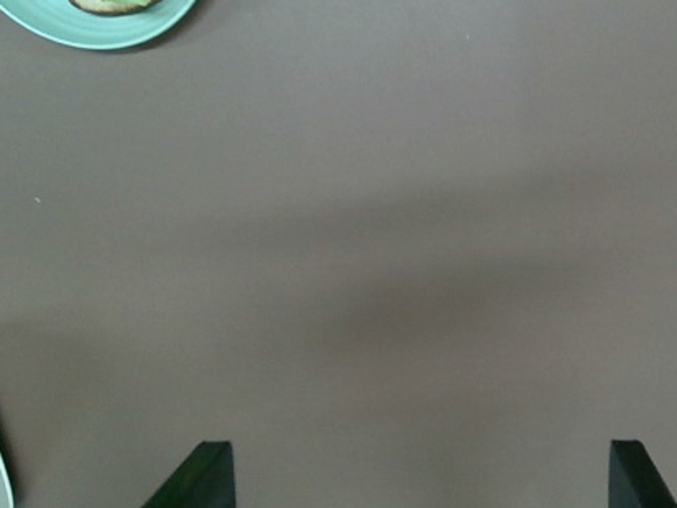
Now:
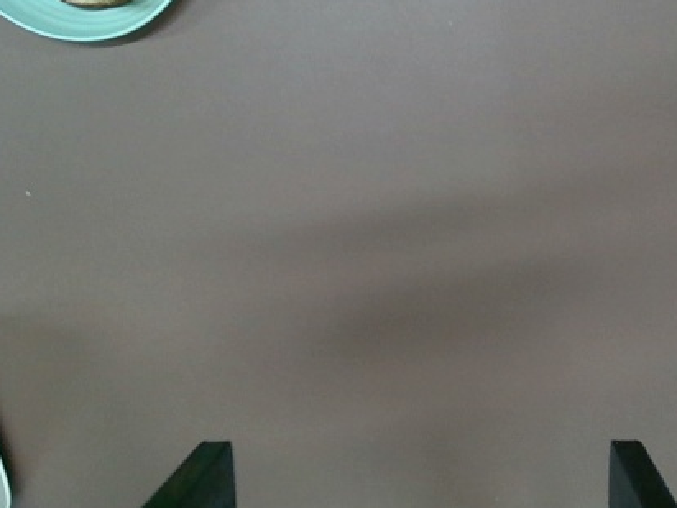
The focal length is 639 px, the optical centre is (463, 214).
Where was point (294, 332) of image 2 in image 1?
[304, 344]
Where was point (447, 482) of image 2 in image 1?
[453, 495]
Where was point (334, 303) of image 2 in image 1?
[344, 315]
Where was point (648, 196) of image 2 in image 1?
[661, 214]
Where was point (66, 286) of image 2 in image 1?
[74, 294]
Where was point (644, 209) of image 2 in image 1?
[657, 227]
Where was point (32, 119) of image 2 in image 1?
[43, 125]
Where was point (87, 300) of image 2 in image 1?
[96, 307]
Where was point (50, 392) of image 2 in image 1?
[55, 399]
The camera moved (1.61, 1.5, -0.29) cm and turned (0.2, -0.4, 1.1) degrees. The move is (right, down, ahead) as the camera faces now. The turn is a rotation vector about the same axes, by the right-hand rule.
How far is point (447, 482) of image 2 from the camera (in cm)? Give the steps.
Same point in image 1: (453, 495)
Lens distortion: small
With the camera's turn undone = (453, 495) rotated by (-0.2, 0.4, -1.1) degrees = (463, 498)
Parallax in x = 463 - 447 = 16 px
Pixels from centre = 463 - 463 = 0 px
Depth = (focal length * move right - pixels from centre * move ahead) / parallax = (639 * 1.61 - 0 * (-0.29)) / 16 = (1028.79 - 0) / 16 = 1028.79 / 16 = 64.3 cm
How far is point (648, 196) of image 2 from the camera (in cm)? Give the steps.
Same point in image 1: (661, 214)
Lens distortion: small
With the camera's turn undone = (661, 214) rotated by (-0.2, 0.4, -1.1) degrees = (666, 212)
Parallax in x = 666 - 648 = 18 px
Pixels from centre = 666 - 463 = 203 px
Depth = (focal length * move right - pixels from centre * move ahead) / parallax = (639 * 1.61 - 203 * (-0.29)) / 18 = (1028.79 - (-58.87)) / 18 = 1087.66 / 18 = 60.4 cm
